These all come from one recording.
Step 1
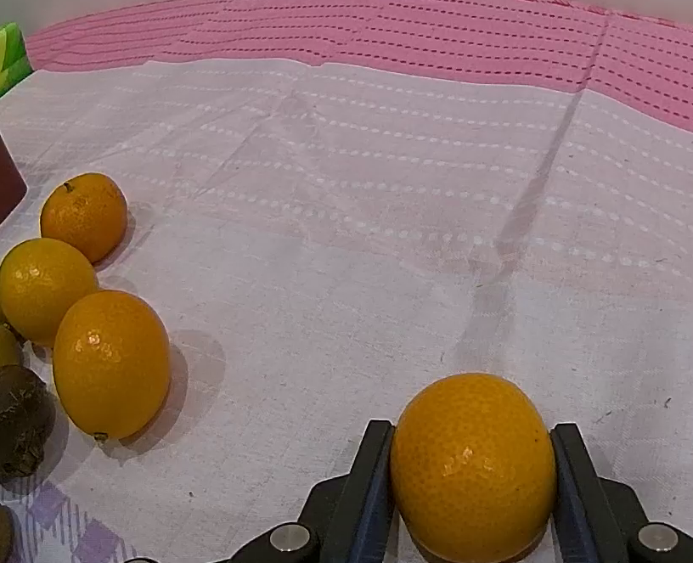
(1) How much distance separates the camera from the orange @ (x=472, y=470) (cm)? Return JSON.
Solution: {"result_cm": 8.9}
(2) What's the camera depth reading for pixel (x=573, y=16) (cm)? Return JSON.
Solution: {"result_cm": 29.1}
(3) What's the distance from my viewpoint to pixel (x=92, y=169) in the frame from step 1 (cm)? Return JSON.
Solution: {"result_cm": 25.0}
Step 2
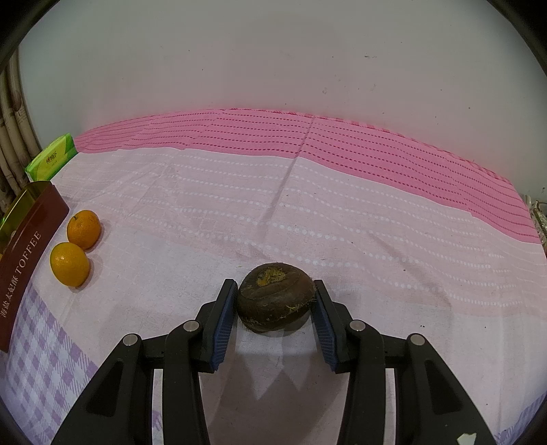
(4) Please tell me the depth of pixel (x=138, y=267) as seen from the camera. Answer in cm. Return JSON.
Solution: {"result_cm": 13.3}
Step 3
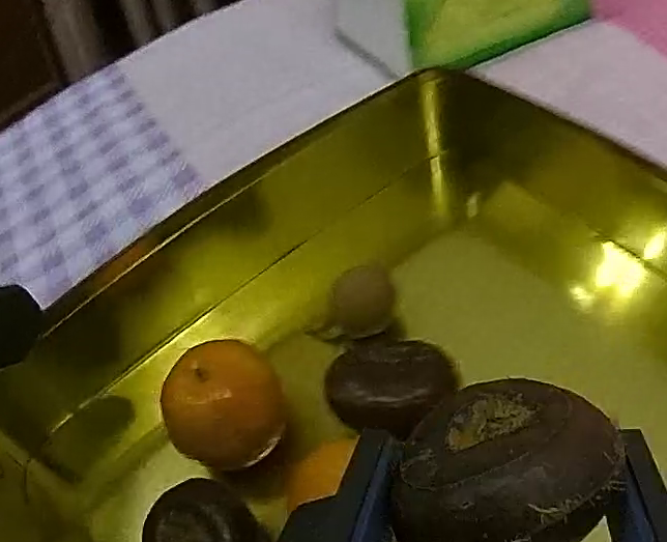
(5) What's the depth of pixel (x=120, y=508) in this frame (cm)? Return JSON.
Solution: {"result_cm": 20.3}
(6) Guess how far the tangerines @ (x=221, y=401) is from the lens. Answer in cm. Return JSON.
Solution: {"result_cm": 18.5}
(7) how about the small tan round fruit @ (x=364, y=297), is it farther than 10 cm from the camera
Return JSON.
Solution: {"result": true}
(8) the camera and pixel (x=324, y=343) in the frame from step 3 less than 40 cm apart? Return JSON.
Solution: {"result": true}
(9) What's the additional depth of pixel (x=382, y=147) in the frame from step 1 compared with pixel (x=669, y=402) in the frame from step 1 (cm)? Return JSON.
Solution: {"result_cm": 9.9}
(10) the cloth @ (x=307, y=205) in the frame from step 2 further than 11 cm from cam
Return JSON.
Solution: {"result": true}
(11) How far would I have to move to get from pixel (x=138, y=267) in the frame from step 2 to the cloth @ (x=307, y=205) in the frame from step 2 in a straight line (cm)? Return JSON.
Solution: {"result_cm": 14.0}
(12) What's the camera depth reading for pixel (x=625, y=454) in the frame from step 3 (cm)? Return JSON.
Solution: {"result_cm": 9.6}
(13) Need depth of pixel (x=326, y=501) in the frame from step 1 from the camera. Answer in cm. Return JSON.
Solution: {"result_cm": 9.2}
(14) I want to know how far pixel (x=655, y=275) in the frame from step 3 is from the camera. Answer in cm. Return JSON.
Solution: {"result_cm": 21.2}
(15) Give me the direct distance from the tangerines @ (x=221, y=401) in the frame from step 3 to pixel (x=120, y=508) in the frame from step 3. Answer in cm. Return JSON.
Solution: {"result_cm": 6.2}
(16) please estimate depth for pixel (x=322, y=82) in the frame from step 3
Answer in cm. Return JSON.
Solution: {"result_cm": 34.7}
